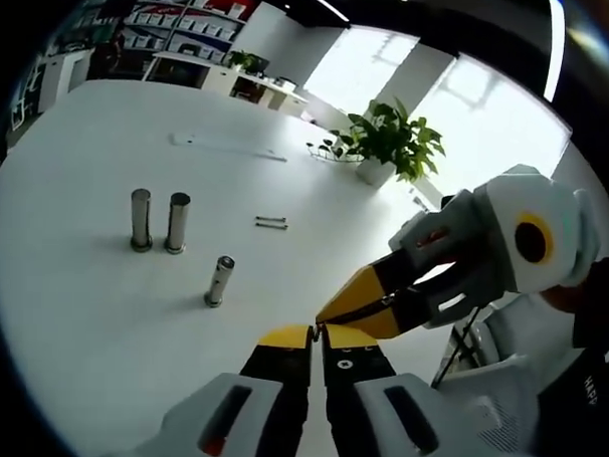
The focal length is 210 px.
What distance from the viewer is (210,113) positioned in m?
0.537

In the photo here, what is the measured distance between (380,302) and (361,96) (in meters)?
3.511

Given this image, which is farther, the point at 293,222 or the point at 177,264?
the point at 293,222

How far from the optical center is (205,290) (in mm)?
188

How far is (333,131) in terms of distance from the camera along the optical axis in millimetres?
799

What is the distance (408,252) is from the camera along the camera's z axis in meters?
0.114

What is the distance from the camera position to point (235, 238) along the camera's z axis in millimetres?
260

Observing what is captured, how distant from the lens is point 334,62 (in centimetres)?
311.5

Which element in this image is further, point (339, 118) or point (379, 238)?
point (339, 118)

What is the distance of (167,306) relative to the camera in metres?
0.154

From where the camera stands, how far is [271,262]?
26.3cm

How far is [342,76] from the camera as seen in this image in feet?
9.892

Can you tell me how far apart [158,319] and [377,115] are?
0.869 metres

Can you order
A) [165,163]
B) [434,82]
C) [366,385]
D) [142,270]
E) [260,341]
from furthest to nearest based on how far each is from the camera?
[434,82]
[165,163]
[142,270]
[260,341]
[366,385]

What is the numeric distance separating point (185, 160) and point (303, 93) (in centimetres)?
415.4

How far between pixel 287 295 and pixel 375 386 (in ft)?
0.638

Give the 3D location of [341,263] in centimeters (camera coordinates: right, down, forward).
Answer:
(5.9, 5.7, 33.6)

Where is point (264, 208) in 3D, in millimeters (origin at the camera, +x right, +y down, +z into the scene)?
(-64, -32, 338)

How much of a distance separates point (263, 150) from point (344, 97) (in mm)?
3276

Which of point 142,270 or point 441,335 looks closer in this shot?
point 142,270

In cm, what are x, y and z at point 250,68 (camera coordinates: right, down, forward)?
(-90.2, -259.7, 266.7)

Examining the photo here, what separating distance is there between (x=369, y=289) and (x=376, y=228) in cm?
42.9

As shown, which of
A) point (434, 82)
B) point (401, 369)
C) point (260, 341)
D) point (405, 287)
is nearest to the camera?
point (260, 341)
